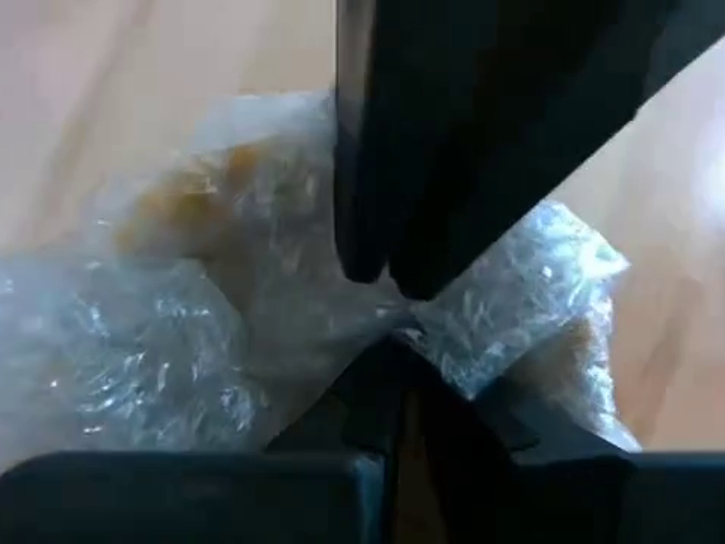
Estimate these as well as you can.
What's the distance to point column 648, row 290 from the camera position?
Looks like 144 millimetres.
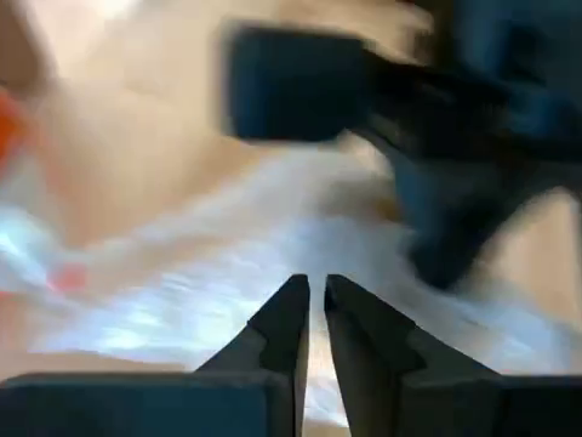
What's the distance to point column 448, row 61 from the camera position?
Looks like 131 millimetres.
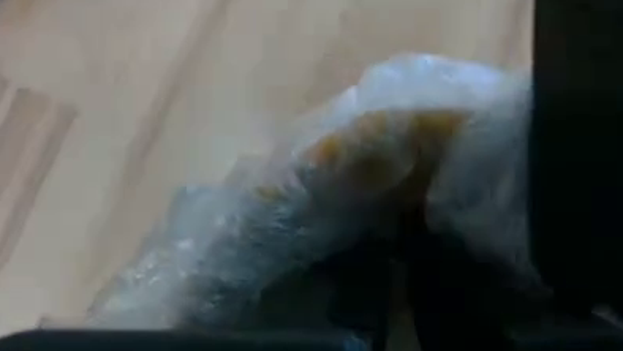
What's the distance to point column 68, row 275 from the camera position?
Looks like 121 millimetres.
